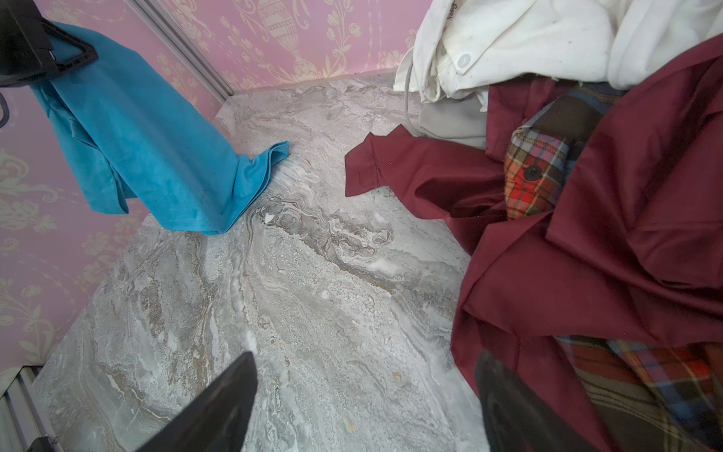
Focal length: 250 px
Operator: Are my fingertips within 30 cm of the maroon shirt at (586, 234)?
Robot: yep
